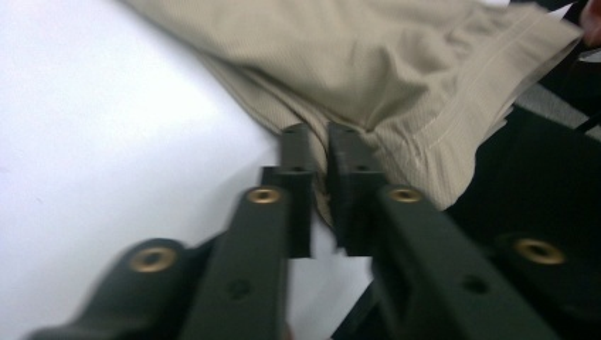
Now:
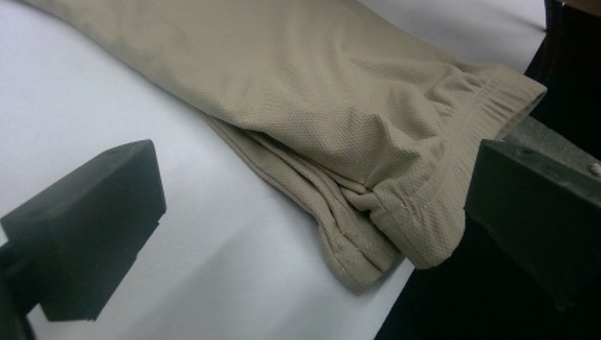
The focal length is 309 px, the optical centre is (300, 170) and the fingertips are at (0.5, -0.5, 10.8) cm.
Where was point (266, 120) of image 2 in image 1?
[260, 52]
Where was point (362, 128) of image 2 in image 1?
[365, 60]
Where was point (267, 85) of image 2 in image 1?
[264, 18]
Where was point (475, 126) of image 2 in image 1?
[495, 71]
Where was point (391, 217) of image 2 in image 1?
[392, 158]
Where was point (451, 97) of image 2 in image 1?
[471, 38]
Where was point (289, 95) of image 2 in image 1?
[288, 28]
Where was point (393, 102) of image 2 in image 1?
[404, 42]
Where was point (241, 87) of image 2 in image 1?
[236, 19]
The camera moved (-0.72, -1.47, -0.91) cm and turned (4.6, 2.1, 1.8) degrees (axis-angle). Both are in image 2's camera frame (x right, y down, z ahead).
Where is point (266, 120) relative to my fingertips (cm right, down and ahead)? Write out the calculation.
Same point in image 1: (260, 52)
Lens distortion: small
With the camera's turn undone = (260, 52) rotated by (-4.6, -2.1, -1.8) degrees = (246, 81)
Parallax in y = 81 − 120 = -39 px
Pixels from centre = 81 − 170 = -89 px
Depth = (focal length × move down − pixels from centre × move ahead) / parallax = (309 × (-1.47) − (-89) × (-0.91)) / (-39) = (-454.23 − 80.99) / (-39) = -535.22 / (-39) = 13.7 cm
Right of the camera = (x − centre x) × depth / focal length = (266 − 300) × 13.7 / 309 = -1.5 cm
Down from the camera = (y − centre y) × depth / focal length = (120 − 170) × 13.7 / 309 = -2.2 cm
Offset = (right, down, depth) − fingertips = (-1.5, -2.2, 13.7) − (0.5, -0.5, 10.8) = (-2.0, -1.7, 2.9) cm
Would closing now pinch that exact spot? no
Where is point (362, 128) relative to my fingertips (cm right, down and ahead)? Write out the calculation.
Same point in image 1: (365, 60)
Lens distortion: small
With the camera's turn undone = (365, 60) rotated by (-4.6, -2.1, -1.8) degrees = (349, 86)
Parallax in y = 86 − 128 = -42 px
Pixels from centre = 86 − 170 = -84 px
Depth = (focal length × move down − pixels from centre × move ahead) / parallax = (309 × (-1.47) − (-84) × (-0.91)) / (-42) = (-454.23 − 76.44) / (-42) = -530.67 / (-42) = 12.6 cm
Right of the camera = (x − centre x) × depth / focal length = (362 − 300) × 12.6 / 309 = 2.5 cm
Down from the camera = (y − centre y) × depth / focal length = (128 − 170) × 12.6 / 309 = -1.7 cm
Offset = (right, down, depth) − fingertips = (2.5, -1.7, 12.6) − (0.5, -0.5, 10.8) = (2.0, -1.2, 1.8) cm
Would closing now pinch that exact spot? no
